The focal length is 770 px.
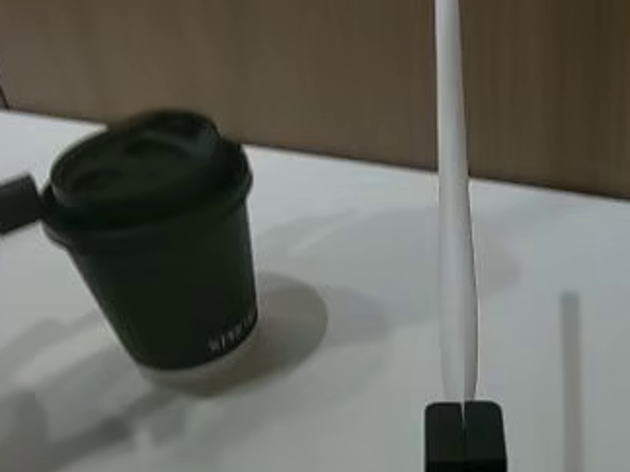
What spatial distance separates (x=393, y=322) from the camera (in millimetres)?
346

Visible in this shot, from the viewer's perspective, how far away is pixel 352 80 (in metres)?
0.51

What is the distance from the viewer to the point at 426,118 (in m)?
0.49

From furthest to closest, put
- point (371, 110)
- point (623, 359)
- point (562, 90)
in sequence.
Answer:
point (371, 110) → point (562, 90) → point (623, 359)

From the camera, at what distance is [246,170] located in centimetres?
32.4

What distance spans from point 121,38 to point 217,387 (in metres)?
0.34

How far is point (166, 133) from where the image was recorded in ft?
1.05

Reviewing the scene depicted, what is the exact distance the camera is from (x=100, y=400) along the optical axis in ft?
1.10

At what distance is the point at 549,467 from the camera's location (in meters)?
0.28

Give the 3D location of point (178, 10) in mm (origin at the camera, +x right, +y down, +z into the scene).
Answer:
(-92, -154, 544)

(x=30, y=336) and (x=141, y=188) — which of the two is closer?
(x=141, y=188)

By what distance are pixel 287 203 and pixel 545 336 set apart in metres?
0.17

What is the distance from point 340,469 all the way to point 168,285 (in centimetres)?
9.9

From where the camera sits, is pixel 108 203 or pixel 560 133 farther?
pixel 560 133

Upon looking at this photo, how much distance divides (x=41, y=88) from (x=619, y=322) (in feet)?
1.71

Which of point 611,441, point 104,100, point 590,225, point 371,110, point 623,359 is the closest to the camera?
point 611,441

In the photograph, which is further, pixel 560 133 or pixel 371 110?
pixel 371 110

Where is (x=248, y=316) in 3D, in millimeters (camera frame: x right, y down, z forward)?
(-29, 36, 347)

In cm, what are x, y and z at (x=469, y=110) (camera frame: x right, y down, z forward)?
(9.6, -7.8, 46.9)

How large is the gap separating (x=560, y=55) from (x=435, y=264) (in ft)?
0.48

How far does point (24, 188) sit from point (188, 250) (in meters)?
0.06

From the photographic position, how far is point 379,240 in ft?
1.29

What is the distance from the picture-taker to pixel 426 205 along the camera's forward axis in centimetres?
41.2
